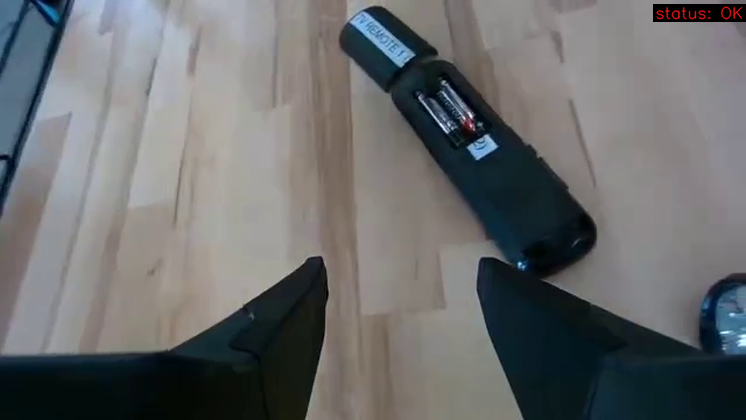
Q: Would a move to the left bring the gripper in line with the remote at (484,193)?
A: No
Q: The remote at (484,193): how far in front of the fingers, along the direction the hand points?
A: I'd say 7.9 cm.
